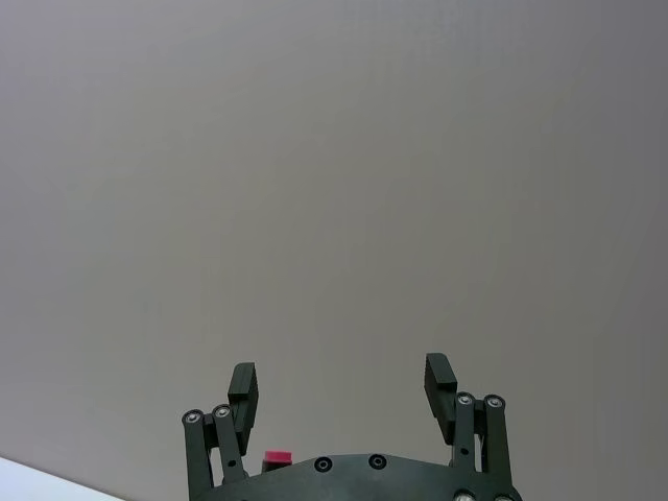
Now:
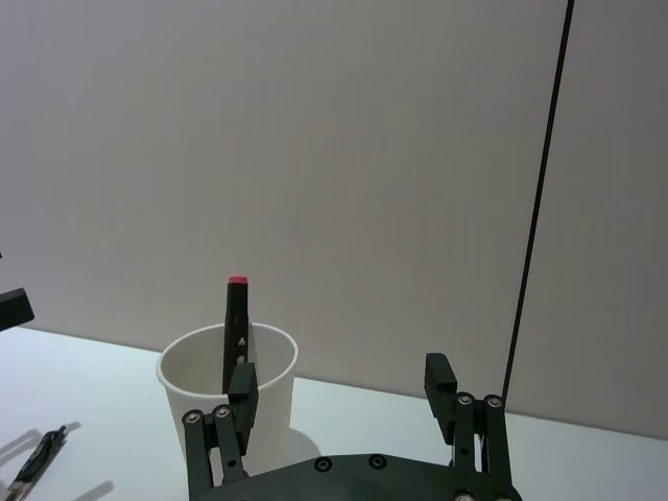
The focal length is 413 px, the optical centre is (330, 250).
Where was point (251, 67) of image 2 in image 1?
[314, 177]
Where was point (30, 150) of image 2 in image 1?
[59, 254]
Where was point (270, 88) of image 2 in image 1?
[336, 201]
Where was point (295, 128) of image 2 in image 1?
[363, 250]
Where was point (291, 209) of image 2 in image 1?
[350, 348]
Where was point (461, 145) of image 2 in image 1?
[589, 285]
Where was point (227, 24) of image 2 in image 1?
[291, 130]
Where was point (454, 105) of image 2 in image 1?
[579, 234]
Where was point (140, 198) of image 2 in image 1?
[167, 317]
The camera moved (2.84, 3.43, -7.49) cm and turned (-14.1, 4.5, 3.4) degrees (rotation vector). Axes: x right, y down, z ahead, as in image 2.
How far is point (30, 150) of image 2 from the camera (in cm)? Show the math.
Same point in image 1: (59, 254)
Lens distortion: small
With the camera's turn undone = (59, 254) rotated by (14.1, -4.5, -3.4) degrees = (0, 166)
Disparity in x = 0 − 30 = -30 px
Pixels from centre = 0 − 330 = -330 px
Depth = (focal length × move right − pixels from centre × move ahead) ÷ disparity = (413 × 2.84 − (-330) × (-7.49)) ÷ (-30) = (1172.92 − 2471.7) ÷ (-30) = -1298.78 ÷ (-30) = 43.3 cm
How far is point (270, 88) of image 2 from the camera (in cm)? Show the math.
Same point in image 1: (336, 201)
Lens distortion: small
With the camera's turn undone = (336, 201) rotated by (14.1, -4.5, -3.4) degrees = (296, 93)
Disparity in x = 296 − 270 = 26 px
Pixels from centre = 296 − 330 = -34 px
Depth = (focal length × move right − pixels from centre × move ahead) ÷ disparity = (413 × 2.84 − (-34) × (-7.49)) ÷ 26 = (1172.92 − 254.66) ÷ 26 = 918.26 ÷ 26 = 35.3 cm
